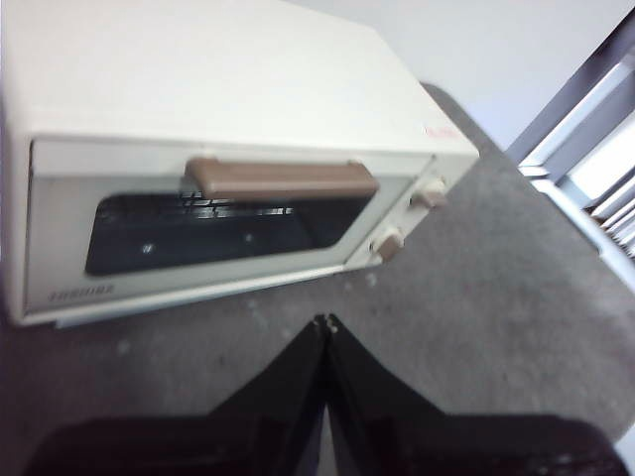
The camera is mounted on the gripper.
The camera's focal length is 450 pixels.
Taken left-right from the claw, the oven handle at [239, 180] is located 51 millimetres left.
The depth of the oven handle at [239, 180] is 262 millimetres.
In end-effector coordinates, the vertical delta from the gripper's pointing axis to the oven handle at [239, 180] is 11 millimetres up.
